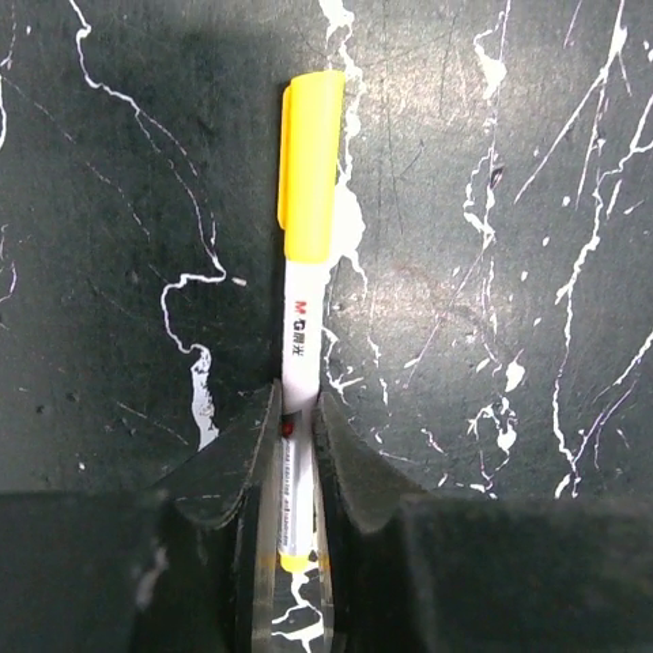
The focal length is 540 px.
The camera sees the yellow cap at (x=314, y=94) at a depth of 11 centimeters.
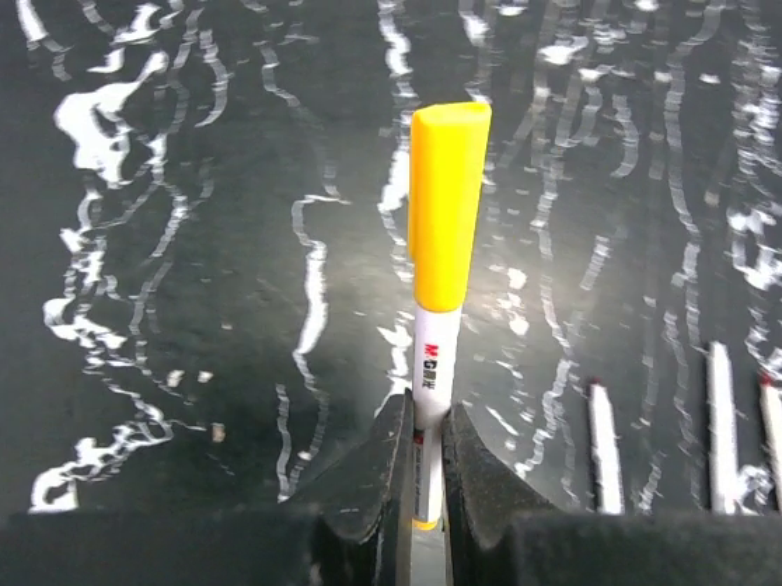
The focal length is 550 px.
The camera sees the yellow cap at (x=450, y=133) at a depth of 9 centimeters.
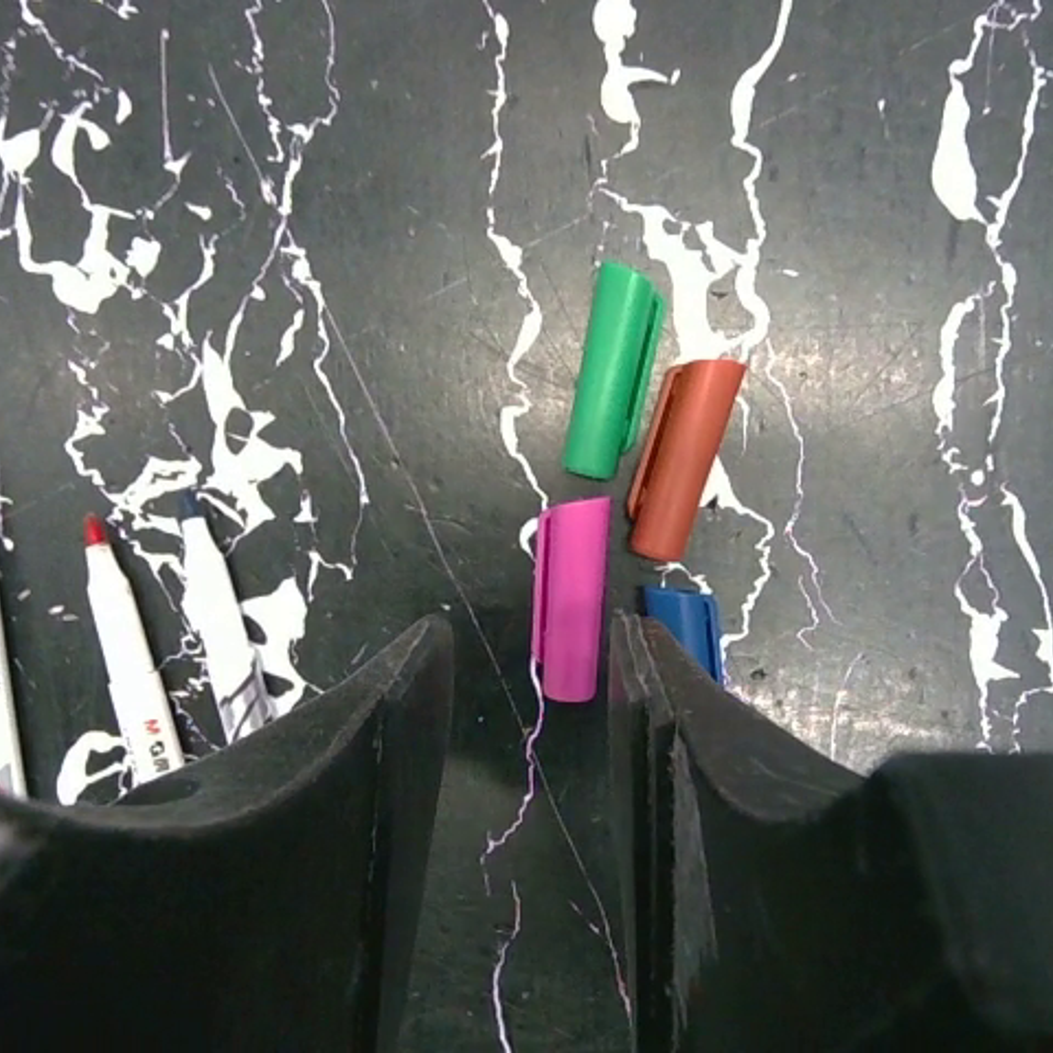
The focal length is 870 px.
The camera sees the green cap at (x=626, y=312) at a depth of 17 centimeters.
